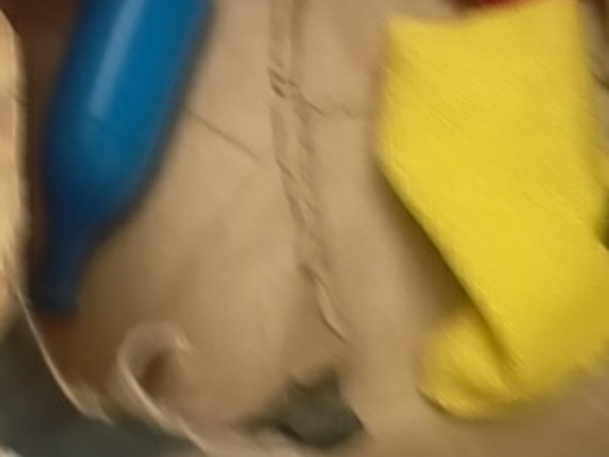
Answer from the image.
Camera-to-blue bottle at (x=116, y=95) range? 212 millimeters.
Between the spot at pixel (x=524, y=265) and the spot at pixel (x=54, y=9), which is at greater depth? The spot at pixel (x=54, y=9).
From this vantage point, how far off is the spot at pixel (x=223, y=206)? 236 millimeters.
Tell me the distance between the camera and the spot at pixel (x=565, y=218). 201 millimeters.
